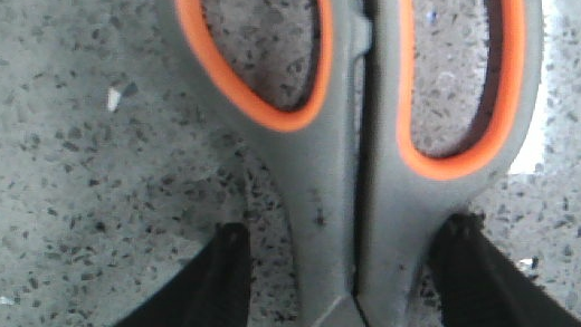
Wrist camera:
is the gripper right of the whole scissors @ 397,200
no
